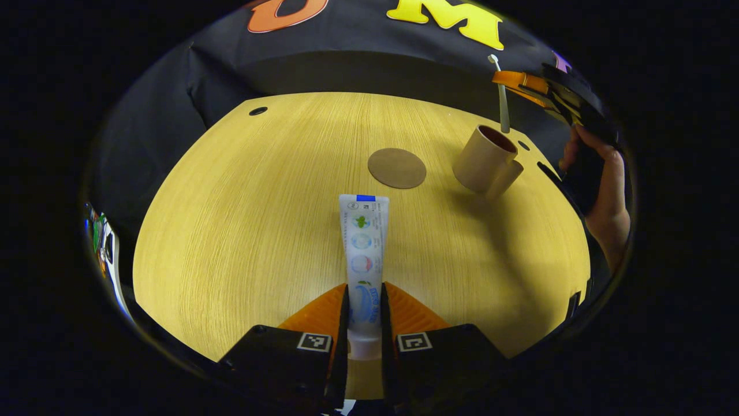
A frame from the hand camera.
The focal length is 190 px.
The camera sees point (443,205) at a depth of 10.1 inches.
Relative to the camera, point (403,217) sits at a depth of 9.4 inches.
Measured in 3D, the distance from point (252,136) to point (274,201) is 8.9 inches.
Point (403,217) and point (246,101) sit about 26.2 inches from each other.
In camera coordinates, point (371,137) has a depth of 12.8 inches.
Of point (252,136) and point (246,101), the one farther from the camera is point (246,101).
